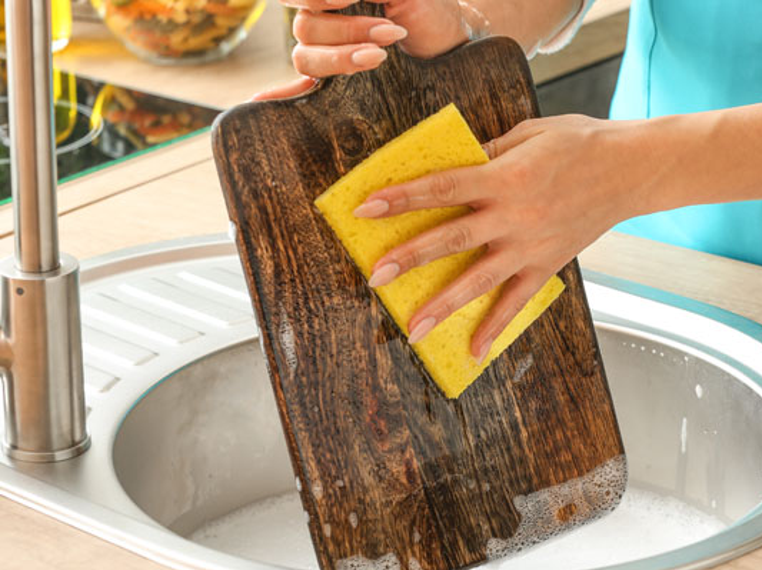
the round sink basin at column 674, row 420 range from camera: 125cm
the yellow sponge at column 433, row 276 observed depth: 107cm
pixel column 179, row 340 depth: 120cm
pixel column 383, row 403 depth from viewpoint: 108cm
